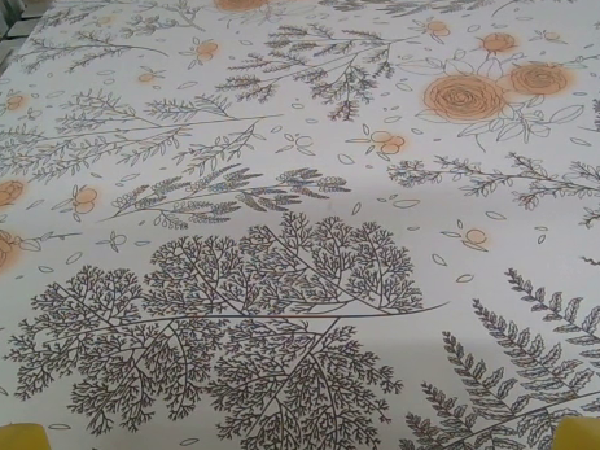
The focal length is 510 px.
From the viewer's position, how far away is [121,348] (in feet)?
0.596

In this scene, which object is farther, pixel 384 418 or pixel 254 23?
pixel 254 23

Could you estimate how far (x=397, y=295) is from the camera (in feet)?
0.613

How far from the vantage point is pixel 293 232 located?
0.695ft

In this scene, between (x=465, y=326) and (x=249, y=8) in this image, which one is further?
(x=249, y=8)

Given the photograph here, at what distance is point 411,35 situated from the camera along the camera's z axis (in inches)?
12.10

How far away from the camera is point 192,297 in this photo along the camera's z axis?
0.637 ft

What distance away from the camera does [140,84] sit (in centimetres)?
29.9

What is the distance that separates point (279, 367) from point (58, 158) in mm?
169

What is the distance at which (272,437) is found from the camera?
155 mm

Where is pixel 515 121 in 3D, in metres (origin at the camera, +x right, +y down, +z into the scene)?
(0.103, -0.049, 0.247)

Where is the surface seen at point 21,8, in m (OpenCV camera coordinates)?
(-0.235, -0.182, 0.429)

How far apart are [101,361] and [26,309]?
0.045 meters

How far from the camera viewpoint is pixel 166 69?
30.8cm

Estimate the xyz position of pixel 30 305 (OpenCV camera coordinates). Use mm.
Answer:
(-109, 32, 199)

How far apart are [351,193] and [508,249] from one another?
6.8 cm

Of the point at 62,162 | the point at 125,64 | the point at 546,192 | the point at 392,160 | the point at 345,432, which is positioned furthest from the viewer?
the point at 125,64

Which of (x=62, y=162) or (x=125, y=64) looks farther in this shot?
(x=125, y=64)

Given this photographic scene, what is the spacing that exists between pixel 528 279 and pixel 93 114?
0.775 ft

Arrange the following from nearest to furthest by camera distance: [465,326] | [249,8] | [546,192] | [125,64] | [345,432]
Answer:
[345,432]
[465,326]
[546,192]
[125,64]
[249,8]

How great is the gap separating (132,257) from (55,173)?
0.256 feet

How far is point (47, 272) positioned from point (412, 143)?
6.83 inches

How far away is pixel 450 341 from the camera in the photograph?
0.172 metres
